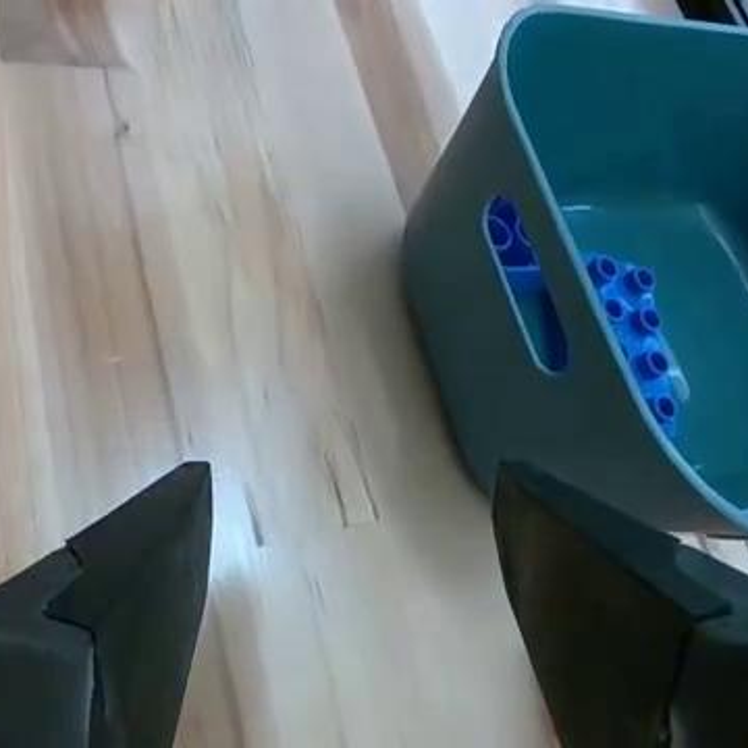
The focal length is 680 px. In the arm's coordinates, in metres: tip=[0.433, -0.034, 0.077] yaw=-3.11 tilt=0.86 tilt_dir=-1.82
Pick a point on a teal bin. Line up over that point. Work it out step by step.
Teal bin: pixel (690, 248)
Where the gripper would land: (228, 577)
Gap right in the picture ≈ 0.201 m
Gap up in the picture ≈ 0.152 m
Picture right, in the arm's axes = (cos(yaw), sin(yaw)) = (cos(-3.11), sin(-3.11)) = (-1.000, -0.032)
Picture up, in the arm's axes = (-sin(yaw), cos(yaw)) = (0.032, -1.000)
Move = gap right * picture right + gap up * picture up = 0.201 * (-1.000, -0.032) + 0.152 * (0.032, -1.000) = (-0.196, -0.158) m
New position = tip + move = (0.433, -0.034) + (-0.196, -0.158) = (0.237, -0.192) m
Length of the move = sqrt((-0.196)^2 + (-0.158)^2) = 0.252 m
Already lined up (within 0.02 m)? 0.252 >= 0.02, so no
